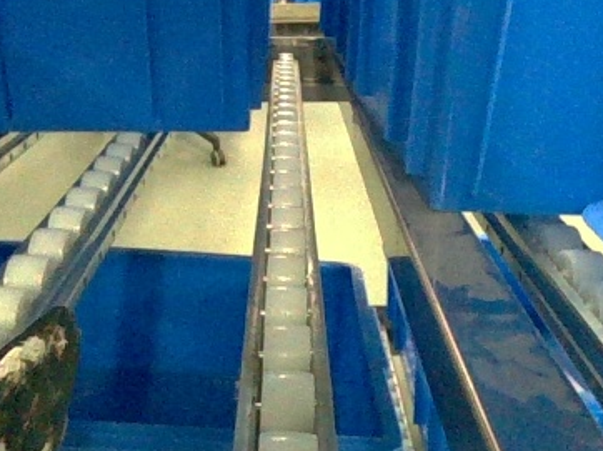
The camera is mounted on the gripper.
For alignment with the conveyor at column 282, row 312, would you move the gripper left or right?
Left
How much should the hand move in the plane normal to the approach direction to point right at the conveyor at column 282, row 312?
0.7 inches to the left, 6.4 inches down
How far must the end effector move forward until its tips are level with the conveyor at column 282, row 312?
7.2 inches
